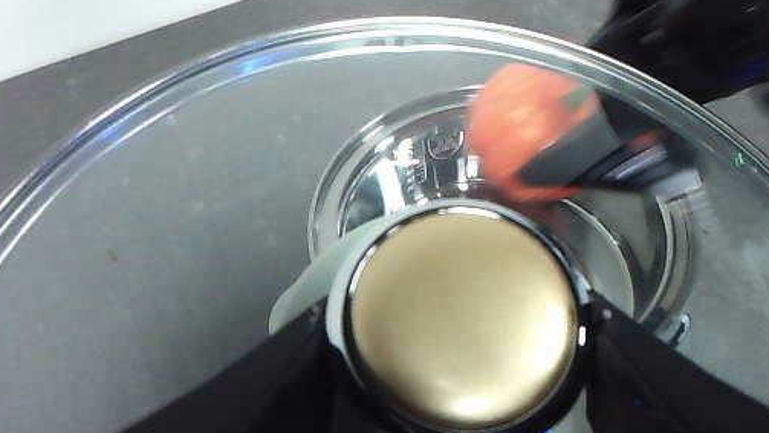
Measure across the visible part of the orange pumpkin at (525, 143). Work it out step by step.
Actual span ≈ 4.6 cm
Edges: (512, 196), (544, 68)
Span in the image = √((544 − 512)² + (196 − 68)²) = 132 px
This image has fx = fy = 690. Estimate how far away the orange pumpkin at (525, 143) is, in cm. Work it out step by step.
Distance from the camera = focal length × actual span / span in the image = 690 × 4.6 / 132 = 24.0 cm
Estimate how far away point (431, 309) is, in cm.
11.2
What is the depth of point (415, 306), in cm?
11.2
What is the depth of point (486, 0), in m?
0.82
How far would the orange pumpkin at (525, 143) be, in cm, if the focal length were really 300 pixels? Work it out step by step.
Distance from the camera = focal length × actual span / span in the image = 300 × 4.6 / 132 = 10.5 cm
